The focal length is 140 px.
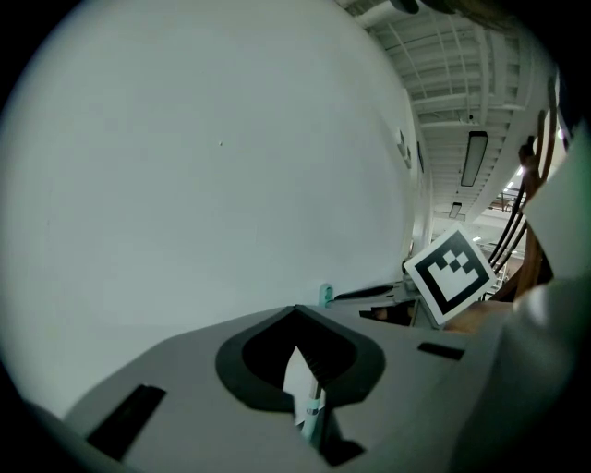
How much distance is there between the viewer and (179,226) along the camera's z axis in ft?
0.29

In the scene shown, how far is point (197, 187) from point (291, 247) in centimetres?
11.0

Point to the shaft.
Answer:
(314, 411)

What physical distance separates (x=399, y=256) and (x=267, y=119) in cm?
67.6

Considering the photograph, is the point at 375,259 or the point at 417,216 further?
the point at 417,216

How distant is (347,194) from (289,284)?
6.38 inches

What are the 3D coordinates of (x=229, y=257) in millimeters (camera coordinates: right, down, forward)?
(-59, 19, 116)

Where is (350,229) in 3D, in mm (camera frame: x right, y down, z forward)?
(94, -12, 232)

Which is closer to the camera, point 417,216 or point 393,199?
point 393,199

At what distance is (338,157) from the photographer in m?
0.19

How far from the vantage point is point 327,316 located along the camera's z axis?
0.09 metres

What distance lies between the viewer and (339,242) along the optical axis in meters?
0.22

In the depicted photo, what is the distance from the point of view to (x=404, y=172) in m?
0.44

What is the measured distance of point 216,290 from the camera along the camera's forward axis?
0.11 meters

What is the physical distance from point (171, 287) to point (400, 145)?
2.150ft

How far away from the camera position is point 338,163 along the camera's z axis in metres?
0.19

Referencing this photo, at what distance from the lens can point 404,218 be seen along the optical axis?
1.641ft

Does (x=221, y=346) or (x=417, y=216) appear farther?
(x=417, y=216)
